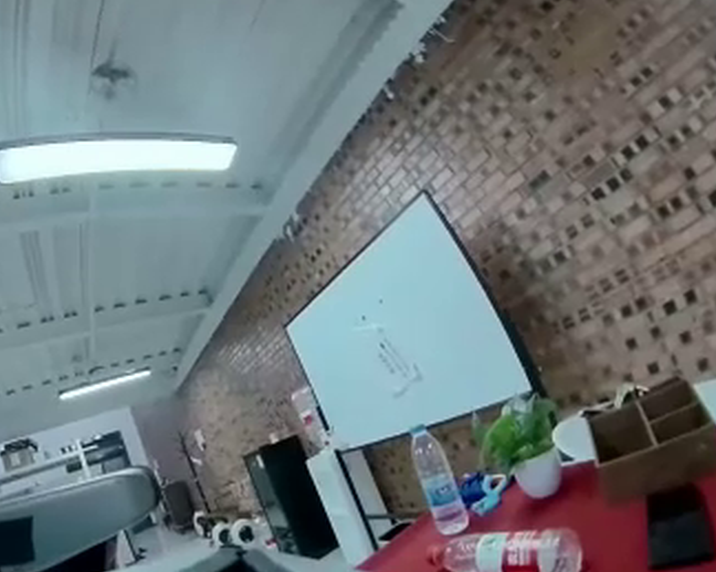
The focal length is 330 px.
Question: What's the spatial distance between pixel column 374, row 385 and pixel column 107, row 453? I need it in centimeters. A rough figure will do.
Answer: ~412cm

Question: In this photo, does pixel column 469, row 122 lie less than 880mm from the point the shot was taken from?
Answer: no

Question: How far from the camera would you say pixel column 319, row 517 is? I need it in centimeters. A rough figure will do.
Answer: ~240cm

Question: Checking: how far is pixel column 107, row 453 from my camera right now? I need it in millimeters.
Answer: ~3253mm

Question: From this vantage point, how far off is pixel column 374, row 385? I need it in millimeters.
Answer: ~1751mm

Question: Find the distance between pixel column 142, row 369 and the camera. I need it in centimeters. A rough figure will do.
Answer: ~371cm

